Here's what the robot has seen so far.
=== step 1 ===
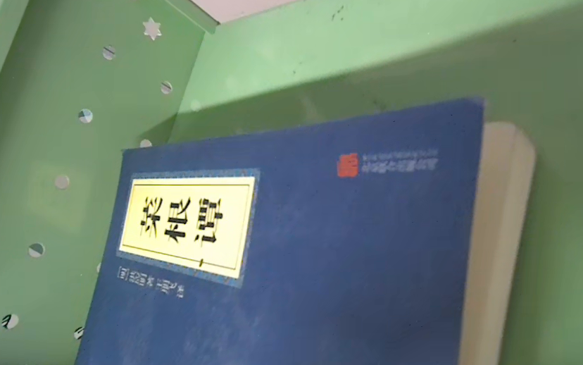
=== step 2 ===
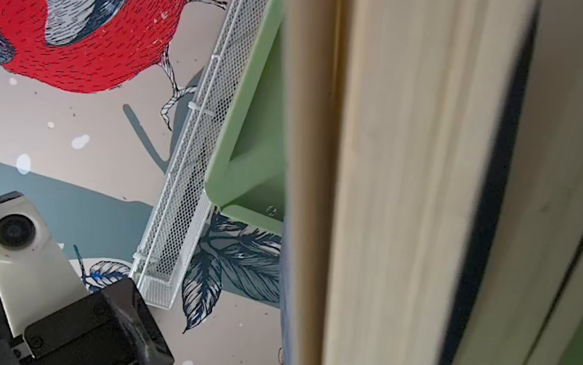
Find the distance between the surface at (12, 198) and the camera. Approximately 31.8 cm
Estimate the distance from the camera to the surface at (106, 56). Approximately 67.1 cm
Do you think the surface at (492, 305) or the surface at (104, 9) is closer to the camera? The surface at (492, 305)
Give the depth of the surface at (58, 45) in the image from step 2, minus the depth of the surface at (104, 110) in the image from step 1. 42.4 cm
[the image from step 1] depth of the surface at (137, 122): Approximately 24.7 cm
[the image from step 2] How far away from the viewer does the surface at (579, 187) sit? Approximately 10.8 cm
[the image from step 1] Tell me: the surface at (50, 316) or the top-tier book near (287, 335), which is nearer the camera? The top-tier book near (287, 335)
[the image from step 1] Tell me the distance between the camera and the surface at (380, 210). Approximately 10.5 cm
